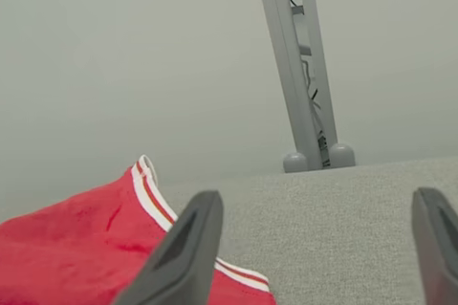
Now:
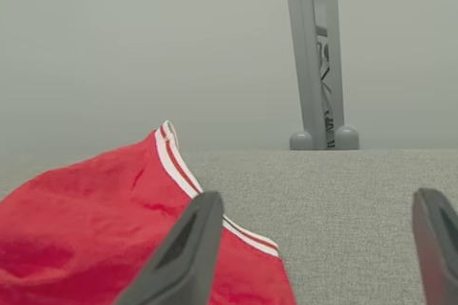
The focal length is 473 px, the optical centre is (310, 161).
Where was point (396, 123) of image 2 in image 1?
[391, 135]
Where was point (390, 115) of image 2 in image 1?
[384, 127]
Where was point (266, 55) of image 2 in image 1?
[251, 79]
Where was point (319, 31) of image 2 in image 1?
[303, 49]
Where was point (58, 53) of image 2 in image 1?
[40, 95]
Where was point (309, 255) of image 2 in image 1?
[303, 286]
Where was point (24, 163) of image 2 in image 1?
[4, 212]
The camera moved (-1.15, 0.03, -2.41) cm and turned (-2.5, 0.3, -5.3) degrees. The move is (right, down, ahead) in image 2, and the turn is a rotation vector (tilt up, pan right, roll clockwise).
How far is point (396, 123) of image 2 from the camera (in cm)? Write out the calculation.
Same point in image 1: (391, 135)
Lens distortion: small
Corrected for the turn = (391, 135) rotated by (2.5, -0.3, 5.3) degrees = (392, 122)
Parallax in x = 392 - 396 = -4 px, too small to triangulate
Estimated depth ~ 75.1 cm
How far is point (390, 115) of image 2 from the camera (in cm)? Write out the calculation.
Same point in image 1: (384, 127)
Lens distortion: small
Corrected for the turn = (384, 127) rotated by (2.5, -0.3, 5.3) degrees = (386, 113)
Parallax in x = 386 - 390 = -4 px, too small to triangulate
Estimated depth ~ 74.3 cm
